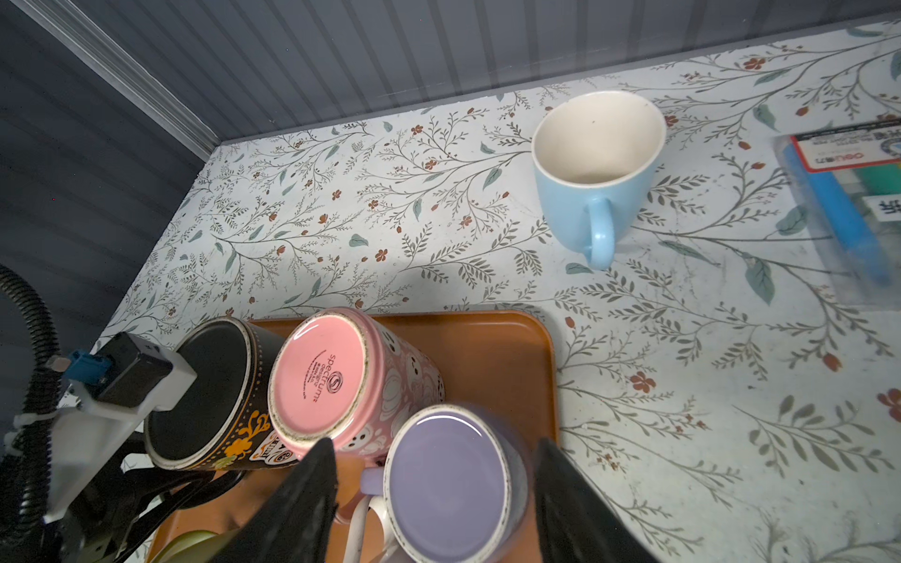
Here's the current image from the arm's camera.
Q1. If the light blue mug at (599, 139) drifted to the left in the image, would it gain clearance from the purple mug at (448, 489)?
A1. no

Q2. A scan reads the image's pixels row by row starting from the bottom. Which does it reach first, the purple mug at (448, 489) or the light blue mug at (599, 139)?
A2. the purple mug

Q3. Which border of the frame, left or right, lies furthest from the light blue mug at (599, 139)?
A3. left

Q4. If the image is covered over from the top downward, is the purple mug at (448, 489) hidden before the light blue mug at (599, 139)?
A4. no

